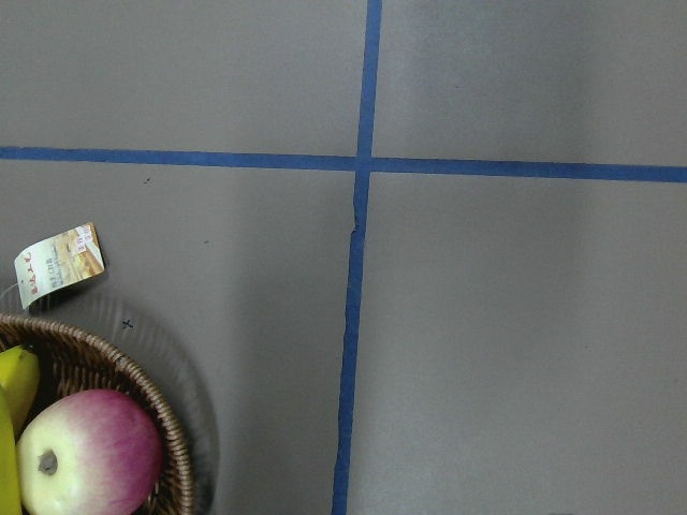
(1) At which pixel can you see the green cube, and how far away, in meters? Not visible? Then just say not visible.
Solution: not visible
(2) From the camera, how far is the spot at <505, 261>? Tell me briefly.
Solution: It's 0.322m away.
(3) Where in the image can you see a red-and-cream apple? Not visible? Then just say not visible.
Solution: <92, 451>
